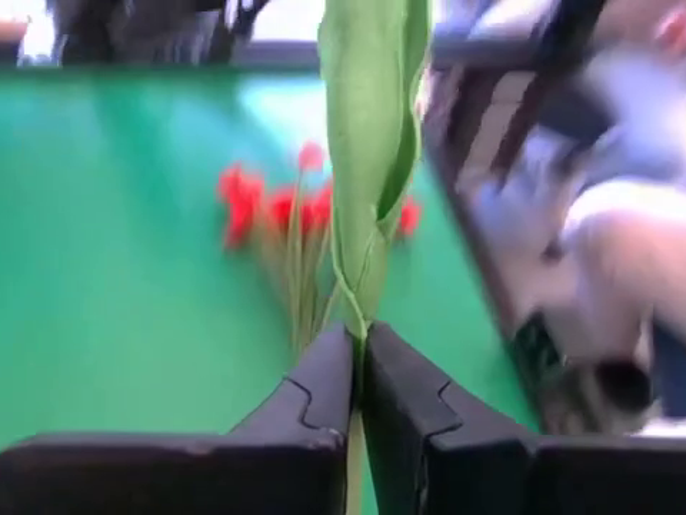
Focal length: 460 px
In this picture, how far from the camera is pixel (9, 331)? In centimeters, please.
31.3

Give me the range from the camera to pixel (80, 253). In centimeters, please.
36.2

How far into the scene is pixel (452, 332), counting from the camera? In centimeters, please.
35.0

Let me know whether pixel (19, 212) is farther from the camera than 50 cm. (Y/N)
N

